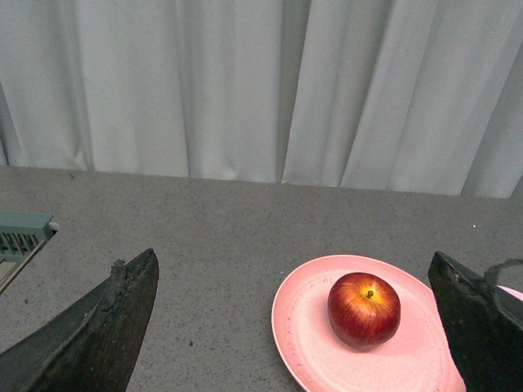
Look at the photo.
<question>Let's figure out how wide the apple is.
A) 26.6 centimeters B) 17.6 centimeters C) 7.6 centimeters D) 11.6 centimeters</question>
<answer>C</answer>
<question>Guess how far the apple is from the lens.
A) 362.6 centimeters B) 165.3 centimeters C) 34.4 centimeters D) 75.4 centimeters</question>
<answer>C</answer>
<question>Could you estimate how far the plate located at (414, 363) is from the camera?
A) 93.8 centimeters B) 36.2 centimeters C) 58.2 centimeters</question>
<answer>B</answer>
